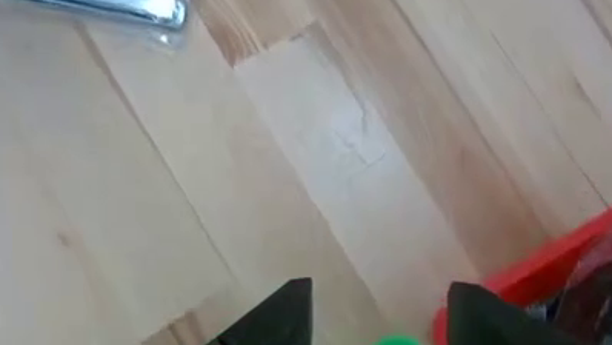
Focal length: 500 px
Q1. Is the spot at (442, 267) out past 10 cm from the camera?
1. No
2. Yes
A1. 2

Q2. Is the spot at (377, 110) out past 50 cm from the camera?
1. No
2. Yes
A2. 1

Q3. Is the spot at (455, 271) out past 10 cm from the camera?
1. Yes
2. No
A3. 1

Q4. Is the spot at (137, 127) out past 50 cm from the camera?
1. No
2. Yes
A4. 1

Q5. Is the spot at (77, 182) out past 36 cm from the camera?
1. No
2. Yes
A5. 1

